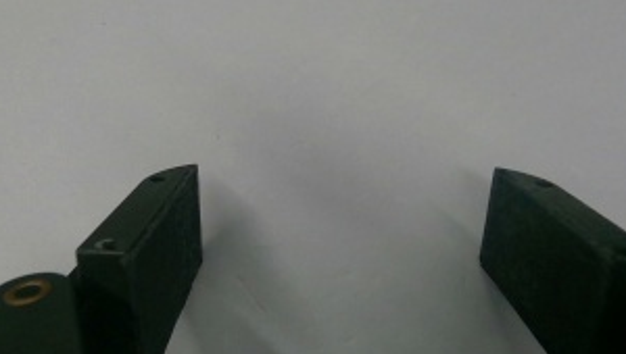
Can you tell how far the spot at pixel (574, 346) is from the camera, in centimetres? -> around 6.6 cm
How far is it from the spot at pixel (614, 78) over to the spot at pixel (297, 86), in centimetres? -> around 9.4 cm
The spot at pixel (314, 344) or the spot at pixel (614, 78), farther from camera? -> the spot at pixel (614, 78)
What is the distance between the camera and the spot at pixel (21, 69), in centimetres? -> around 12.9 cm
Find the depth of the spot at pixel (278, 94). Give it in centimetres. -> around 12.8 cm
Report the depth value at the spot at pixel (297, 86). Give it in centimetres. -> around 13.0 cm
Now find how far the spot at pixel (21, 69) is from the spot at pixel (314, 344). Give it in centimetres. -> around 11.4 cm
